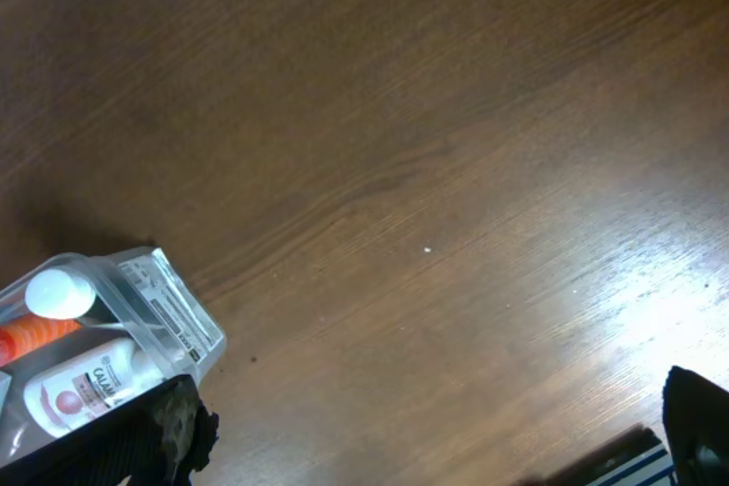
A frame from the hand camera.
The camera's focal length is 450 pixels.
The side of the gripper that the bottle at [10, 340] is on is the left.
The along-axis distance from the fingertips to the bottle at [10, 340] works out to 17 centimetres.
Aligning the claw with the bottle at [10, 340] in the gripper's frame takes 28 centimetres to the left and 12 centimetres down.
